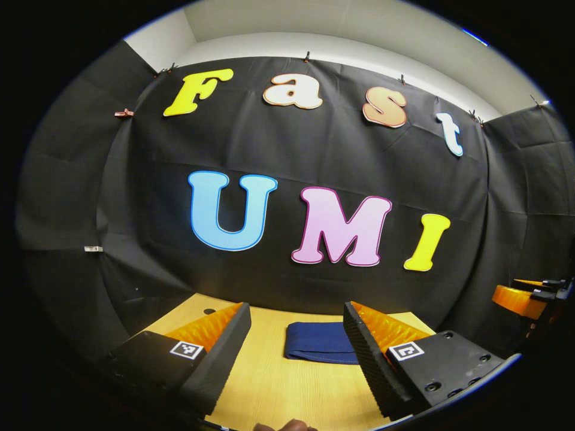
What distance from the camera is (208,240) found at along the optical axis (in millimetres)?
615

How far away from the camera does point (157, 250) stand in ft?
2.08

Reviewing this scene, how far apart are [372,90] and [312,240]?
26.04 inches

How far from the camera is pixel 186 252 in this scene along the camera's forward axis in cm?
63.3

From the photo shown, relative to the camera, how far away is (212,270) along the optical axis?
0.65m

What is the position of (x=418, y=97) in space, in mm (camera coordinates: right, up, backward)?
(528, 565, -504)

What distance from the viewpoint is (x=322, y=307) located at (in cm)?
65.6

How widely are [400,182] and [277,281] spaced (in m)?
0.58

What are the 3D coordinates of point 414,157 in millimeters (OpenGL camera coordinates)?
(449, 239, -549)

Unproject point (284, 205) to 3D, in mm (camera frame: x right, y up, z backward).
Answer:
(-9, 37, -590)

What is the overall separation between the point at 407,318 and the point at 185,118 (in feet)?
4.27

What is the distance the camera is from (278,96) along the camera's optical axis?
523 millimetres

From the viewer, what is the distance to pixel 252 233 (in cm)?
60.4

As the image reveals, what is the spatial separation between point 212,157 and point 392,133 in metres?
0.62

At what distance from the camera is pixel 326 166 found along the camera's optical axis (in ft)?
1.85

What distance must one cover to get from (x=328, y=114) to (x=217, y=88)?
1.380 feet

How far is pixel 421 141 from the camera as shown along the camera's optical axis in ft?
1.76

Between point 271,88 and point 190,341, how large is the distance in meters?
0.72
